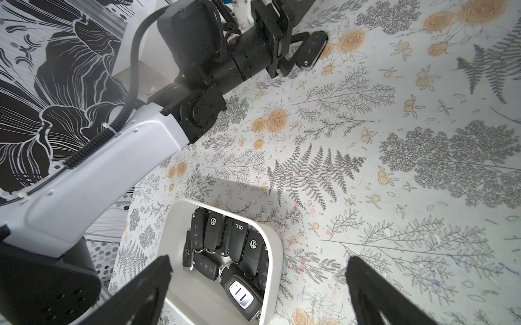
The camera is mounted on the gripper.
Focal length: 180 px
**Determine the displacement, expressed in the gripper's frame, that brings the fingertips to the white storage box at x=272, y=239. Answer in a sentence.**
You'd move 20 millimeters to the right, 117 millimeters down and 123 millimeters forward.

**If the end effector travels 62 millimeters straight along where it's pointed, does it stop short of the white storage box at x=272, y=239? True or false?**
True.

